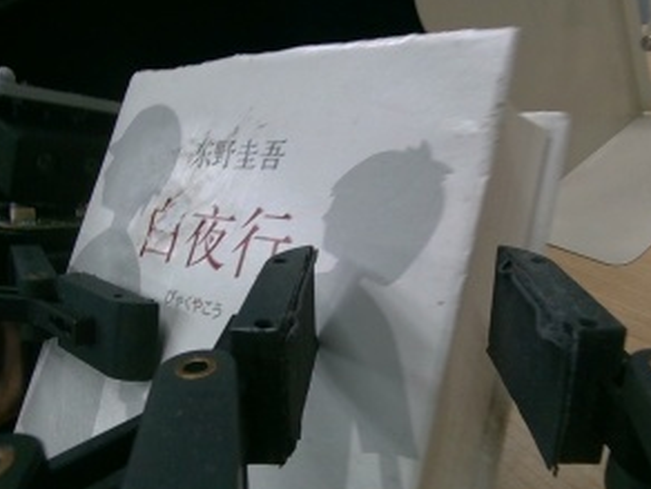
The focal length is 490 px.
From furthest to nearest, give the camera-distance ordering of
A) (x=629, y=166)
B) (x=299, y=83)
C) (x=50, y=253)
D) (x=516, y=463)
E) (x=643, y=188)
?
(x=629, y=166) > (x=643, y=188) > (x=50, y=253) > (x=516, y=463) > (x=299, y=83)

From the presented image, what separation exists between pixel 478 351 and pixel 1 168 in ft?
0.677

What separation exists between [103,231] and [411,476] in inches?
5.99

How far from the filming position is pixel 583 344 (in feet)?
0.210

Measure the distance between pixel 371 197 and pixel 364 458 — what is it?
0.172 feet

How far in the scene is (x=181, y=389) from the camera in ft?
0.207

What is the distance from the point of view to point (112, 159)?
201mm

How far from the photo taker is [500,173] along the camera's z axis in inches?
3.70

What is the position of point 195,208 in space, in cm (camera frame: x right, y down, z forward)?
(-4.1, -1.1, 16.0)

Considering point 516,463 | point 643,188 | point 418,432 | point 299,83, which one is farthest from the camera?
point 643,188

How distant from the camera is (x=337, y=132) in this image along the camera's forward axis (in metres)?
0.120

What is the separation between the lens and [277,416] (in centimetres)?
7.2

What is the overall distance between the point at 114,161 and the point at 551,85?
24.1cm

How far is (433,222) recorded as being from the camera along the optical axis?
9.4cm

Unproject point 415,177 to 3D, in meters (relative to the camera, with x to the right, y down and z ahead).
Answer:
(0.019, -0.014, 0.098)

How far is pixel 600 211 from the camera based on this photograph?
0.260m

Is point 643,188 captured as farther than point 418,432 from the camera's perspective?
Yes

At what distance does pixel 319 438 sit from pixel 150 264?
0.313 ft

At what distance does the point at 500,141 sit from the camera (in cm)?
9.3

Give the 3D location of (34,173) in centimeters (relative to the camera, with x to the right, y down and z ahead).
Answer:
(-12.1, -3.0, 21.3)

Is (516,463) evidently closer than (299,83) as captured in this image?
No

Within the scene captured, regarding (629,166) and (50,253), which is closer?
(50,253)

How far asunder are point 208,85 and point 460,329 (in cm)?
12.8
